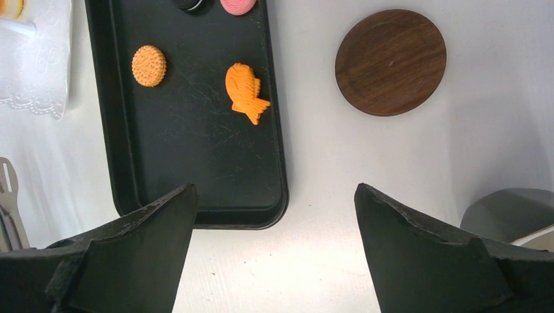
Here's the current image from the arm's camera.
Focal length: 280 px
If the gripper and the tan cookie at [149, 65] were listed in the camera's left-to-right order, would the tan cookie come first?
yes
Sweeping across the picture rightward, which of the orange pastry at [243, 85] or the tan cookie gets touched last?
the orange pastry
